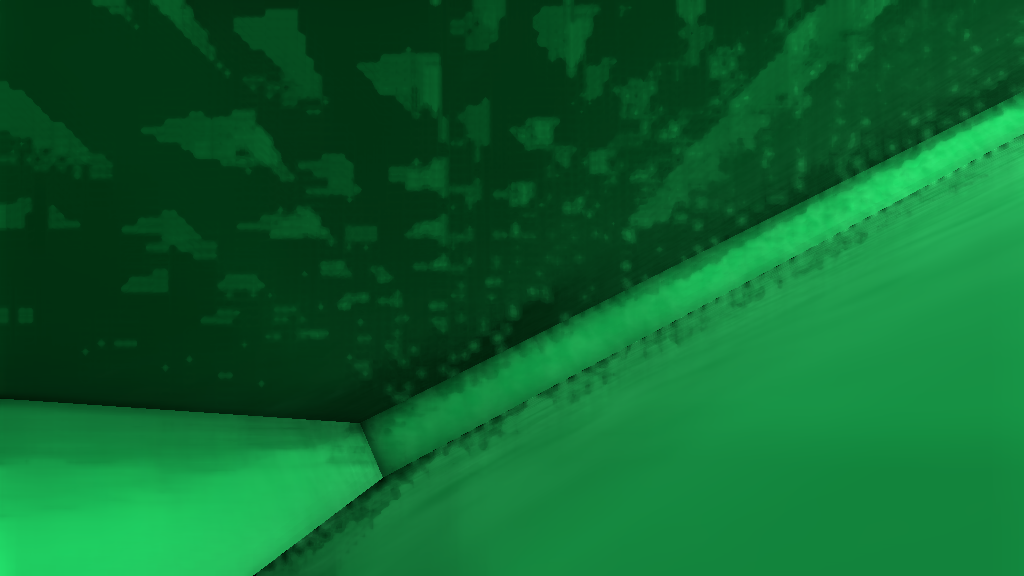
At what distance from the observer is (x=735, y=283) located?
0.982 meters

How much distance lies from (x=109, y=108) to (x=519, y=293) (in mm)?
357

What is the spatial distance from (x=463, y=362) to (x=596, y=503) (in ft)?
2.163

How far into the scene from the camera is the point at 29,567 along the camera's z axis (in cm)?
14.1

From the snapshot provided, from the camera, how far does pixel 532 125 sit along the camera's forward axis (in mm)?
162

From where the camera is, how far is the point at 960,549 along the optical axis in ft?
0.095

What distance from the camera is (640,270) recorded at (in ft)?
2.438

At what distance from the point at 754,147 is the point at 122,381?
409 mm

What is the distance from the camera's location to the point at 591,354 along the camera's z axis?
89.4cm

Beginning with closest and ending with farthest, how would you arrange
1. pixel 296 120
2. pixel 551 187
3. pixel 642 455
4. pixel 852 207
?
1. pixel 642 455
2. pixel 296 120
3. pixel 551 187
4. pixel 852 207

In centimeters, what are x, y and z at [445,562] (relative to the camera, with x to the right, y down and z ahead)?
(-1.2, 5.1, 8.6)

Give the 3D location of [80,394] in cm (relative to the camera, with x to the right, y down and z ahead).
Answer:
(-17.1, 4.2, 18.3)

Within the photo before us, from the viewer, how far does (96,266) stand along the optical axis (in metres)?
0.120

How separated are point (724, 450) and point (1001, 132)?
69.45 inches

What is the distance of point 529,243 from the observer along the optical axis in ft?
0.967

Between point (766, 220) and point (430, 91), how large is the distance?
3.604 feet

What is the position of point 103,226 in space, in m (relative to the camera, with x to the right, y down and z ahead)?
(-0.097, -0.015, 0.109)

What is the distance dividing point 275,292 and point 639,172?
202mm

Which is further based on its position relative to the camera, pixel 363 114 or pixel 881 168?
pixel 881 168

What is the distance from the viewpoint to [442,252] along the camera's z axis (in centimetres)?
23.4

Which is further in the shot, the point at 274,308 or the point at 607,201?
the point at 607,201

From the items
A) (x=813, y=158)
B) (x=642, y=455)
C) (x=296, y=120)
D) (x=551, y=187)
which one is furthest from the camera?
(x=813, y=158)

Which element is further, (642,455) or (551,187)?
(551,187)
